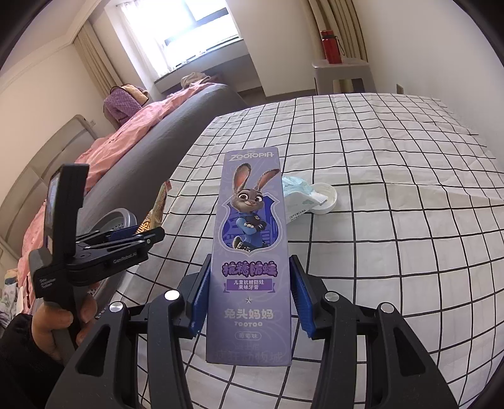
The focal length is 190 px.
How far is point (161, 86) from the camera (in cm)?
204.9
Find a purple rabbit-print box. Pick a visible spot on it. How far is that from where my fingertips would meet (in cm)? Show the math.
Where the fingertips would meet: pixel (253, 263), depth ≈ 12.9 cm
Purple rabbit-print box: pixel (249, 303), depth ≈ 8.9 cm
Forward = object depth - fingertip depth = 8.9 - 12.9 = -4.0 cm
Right of the fingertips ≈ -0.3 cm
Down from the fingertips ≈ 1.0 cm
Distance = sqrt(forward^2 + right^2 + down^2) = sqrt((-4.0)^2 + (-0.3)^2 + 1.0^2) = 4.1 cm
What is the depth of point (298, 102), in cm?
44.5
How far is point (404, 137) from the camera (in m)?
0.24
